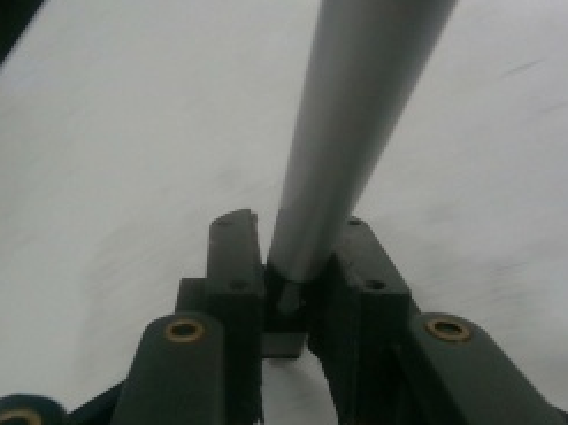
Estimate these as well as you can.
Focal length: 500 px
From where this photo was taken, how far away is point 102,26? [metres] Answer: About 0.210 metres
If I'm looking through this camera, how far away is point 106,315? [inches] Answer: About 5.8 inches
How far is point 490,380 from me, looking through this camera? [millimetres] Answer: About 62 millimetres
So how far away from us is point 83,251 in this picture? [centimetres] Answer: About 16.0 centimetres
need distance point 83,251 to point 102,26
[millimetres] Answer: About 106 millimetres
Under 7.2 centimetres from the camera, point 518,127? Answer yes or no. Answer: No
